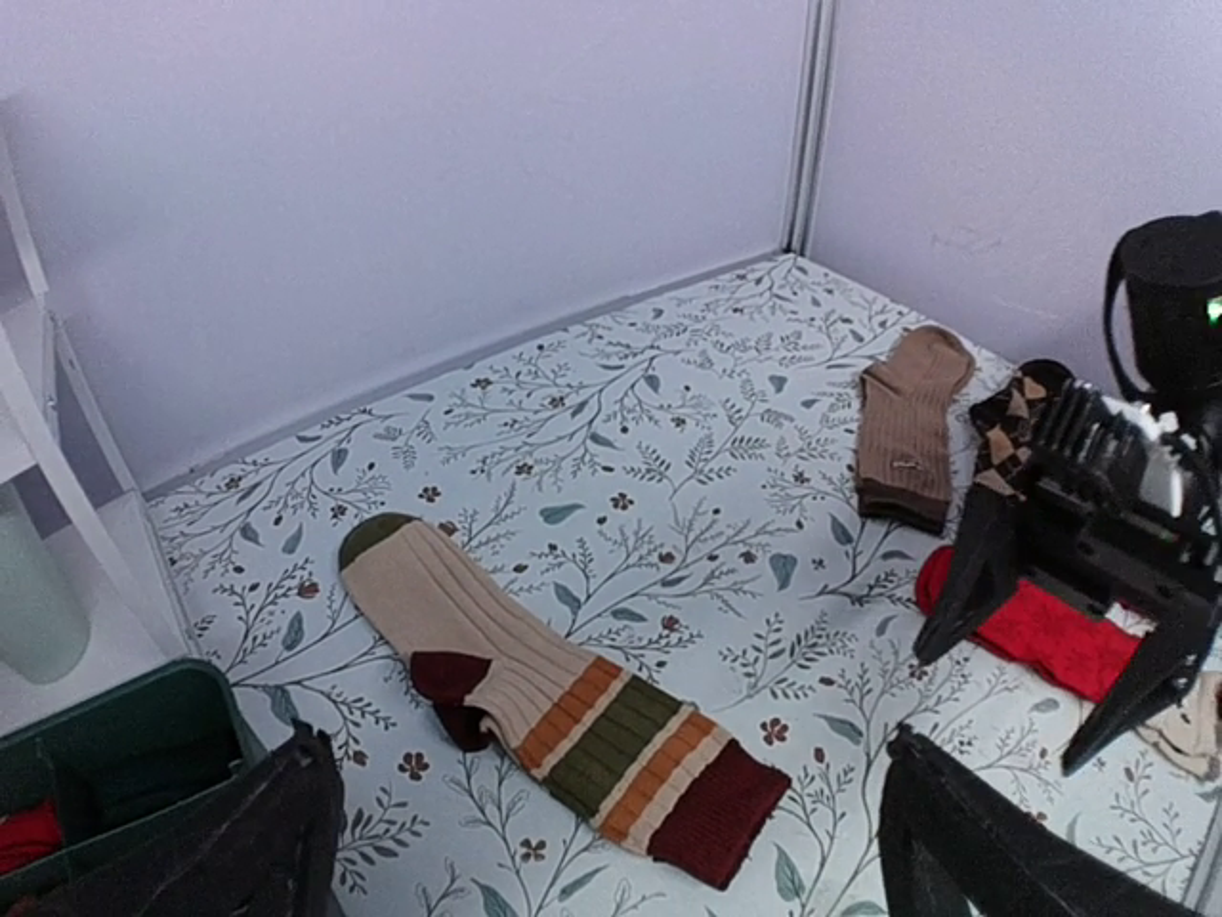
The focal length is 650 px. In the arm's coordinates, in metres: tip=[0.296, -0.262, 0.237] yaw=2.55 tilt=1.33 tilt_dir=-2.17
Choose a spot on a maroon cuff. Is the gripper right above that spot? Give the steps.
Maroon cuff: at (707, 835)
Where the gripper would land: below the image
Error right in the image: about 0.055 m
Error up in the image: about 0.056 m
Image right, in the arm's axes = (cos(yaw), sin(yaw)) = (cos(2.55), sin(2.55)) = (-0.830, 0.558)
Image up, in the arm's axes = (-sin(yaw), cos(yaw)) = (-0.558, -0.830)
Move = error right * image right + error up * image up = 0.055 * (-0.830, 0.558) + 0.056 * (-0.558, -0.830) = (-0.077, -0.016) m
Target = tip + move = (0.296, -0.262) + (-0.077, -0.016) = (0.219, -0.278) m
Length of the move = sqrt((-0.077)^2 + (-0.016)^2) = 0.079 m
Lined up (within 0.02 m)? 0.079 >= 0.02, so no
